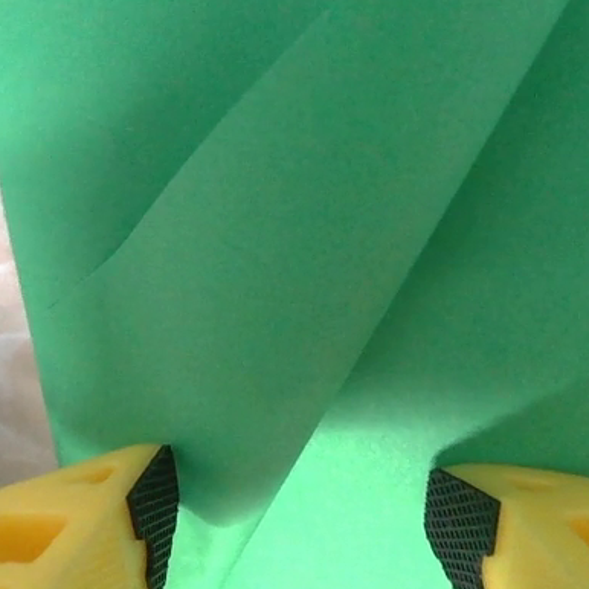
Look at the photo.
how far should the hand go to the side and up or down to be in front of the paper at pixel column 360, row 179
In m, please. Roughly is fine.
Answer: 0.00 to the right / 0.05 up
